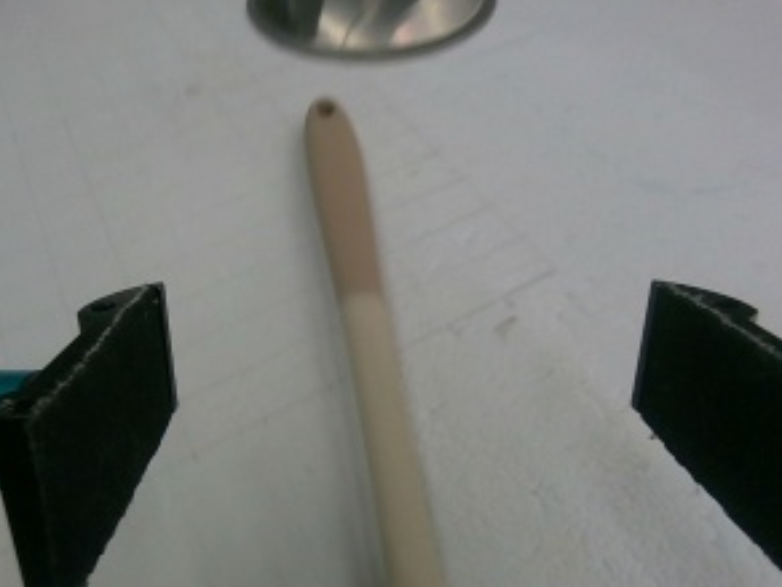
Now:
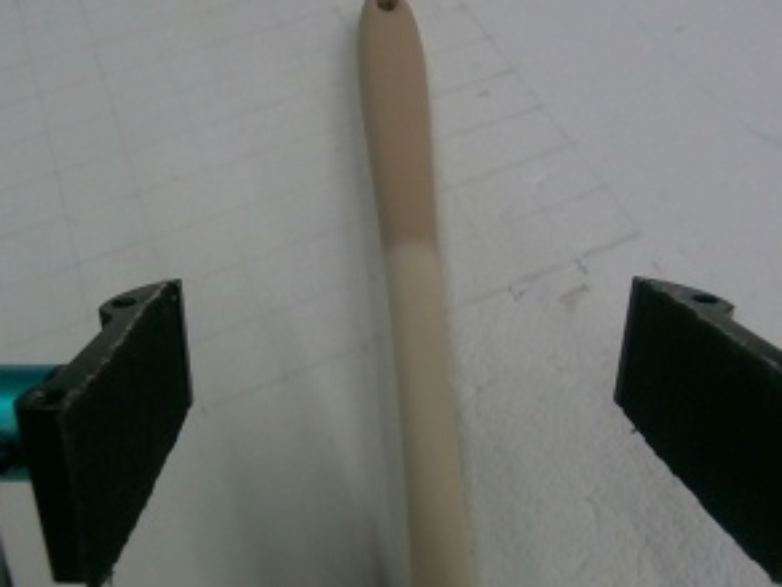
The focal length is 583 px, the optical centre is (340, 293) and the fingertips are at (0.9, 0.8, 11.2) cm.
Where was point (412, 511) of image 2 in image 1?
[381, 516]
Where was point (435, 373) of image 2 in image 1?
[391, 401]
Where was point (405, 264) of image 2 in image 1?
[358, 311]
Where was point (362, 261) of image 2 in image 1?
[322, 317]
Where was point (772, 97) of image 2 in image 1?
[649, 153]
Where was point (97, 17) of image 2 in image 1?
[84, 143]
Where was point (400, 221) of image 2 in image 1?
[350, 277]
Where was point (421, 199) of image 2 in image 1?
[367, 261]
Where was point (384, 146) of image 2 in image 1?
[332, 221]
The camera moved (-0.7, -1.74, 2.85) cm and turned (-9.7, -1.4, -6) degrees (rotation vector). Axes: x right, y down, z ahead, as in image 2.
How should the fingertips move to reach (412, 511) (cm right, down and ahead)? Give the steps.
In image 1: (381, 516)
Lens distortion: small
Corrected for the turn = (381, 516) rotated by (9.7, 1.4, 6) degrees = (376, 413)
Parallax in y = 413 − 511 = -98 px
Pixels from centre = 413 − 293 = 120 px
Depth = (focal length × move down − pixels from centre × move ahead) / parallax = (583 × (-1.74) − 120 × 2.85) / (-98) = (-1014.42 − 342) / (-98) = -1356.42 / (-98) = 13.8 cm
Right of the camera = (x − centre x) × depth / focal length = (412 − 340) × 13.8 / 583 = 1.7 cm
Down from the camera = (y − centre y) × depth / focal length = (511 − 293) × 13.8 / 583 = 5.2 cm
Offset = (right, down, depth) − fingertips = (1.7, 5.2, 13.8) − (0.9, 0.8, 11.2) = (0.8, 4.4, 2.6) cm
Would closing now pinch that exact spot? no
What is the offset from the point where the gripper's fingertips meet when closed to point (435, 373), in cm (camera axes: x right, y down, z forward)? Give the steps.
In image 1: (391, 401)
Lens distortion: small
Corrected for the turn = (391, 401) rotated by (9.7, 1.4, 6) degrees = (398, 307)
Parallax in y = 307 − 373 = -66 px
Pixels from centre = 307 − 293 = 14 px
Depth = (focal length × move down − pixels from centre × move ahead) / parallax = (583 × (-1.74) − 14 × 2.85) / (-66) = (-1014.42 − 39.9) / (-66) = -1054.32 / (-66) = 16.0 cm
Right of the camera = (x − centre x) × depth / focal length = (435 − 340) × 16.0 / 583 = 2.6 cm
Down from the camera = (y − centre y) × depth / focal length = (373 − 293) × 16.0 / 583 = 2.2 cm
Offset = (right, down, depth) − fingertips = (2.6, 2.2, 16.0) − (0.9, 0.8, 11.2) = (1.7, 1.4, 4.8) cm
Would closing now pinch that exact spot? no
